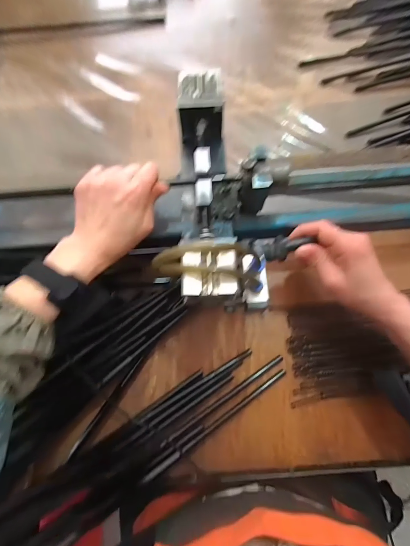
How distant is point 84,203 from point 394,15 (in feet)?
2.206

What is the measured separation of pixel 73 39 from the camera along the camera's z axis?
565 millimetres

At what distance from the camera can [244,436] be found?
35.8 cm

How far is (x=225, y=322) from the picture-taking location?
39.8 centimetres

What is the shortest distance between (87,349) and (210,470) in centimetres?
21.8

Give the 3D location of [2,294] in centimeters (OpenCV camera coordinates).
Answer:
(-17.8, 1.9, 24.0)

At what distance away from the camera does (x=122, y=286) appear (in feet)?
1.297

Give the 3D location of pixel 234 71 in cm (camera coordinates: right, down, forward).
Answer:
(5.7, -38.7, 52.3)

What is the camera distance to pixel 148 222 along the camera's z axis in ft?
1.013

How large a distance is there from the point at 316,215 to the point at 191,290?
30.5 centimetres

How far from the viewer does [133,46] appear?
1.814ft

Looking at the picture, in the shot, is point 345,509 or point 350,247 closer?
point 350,247

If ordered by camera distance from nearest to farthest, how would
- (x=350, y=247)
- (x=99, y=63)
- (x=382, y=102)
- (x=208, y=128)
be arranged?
(x=350, y=247)
(x=208, y=128)
(x=382, y=102)
(x=99, y=63)

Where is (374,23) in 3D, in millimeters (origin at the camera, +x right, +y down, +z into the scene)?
(324, -475, 520)

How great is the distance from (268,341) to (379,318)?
0.146m

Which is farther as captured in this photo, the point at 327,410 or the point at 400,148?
the point at 400,148

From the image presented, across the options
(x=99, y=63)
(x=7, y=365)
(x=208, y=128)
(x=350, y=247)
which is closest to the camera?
(x=7, y=365)

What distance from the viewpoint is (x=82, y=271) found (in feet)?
0.872

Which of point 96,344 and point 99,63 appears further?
point 99,63

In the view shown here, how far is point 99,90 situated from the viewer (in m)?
0.515

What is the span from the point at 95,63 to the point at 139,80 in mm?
109

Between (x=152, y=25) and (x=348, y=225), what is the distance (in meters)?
0.566

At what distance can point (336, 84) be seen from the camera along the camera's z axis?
19.78 inches
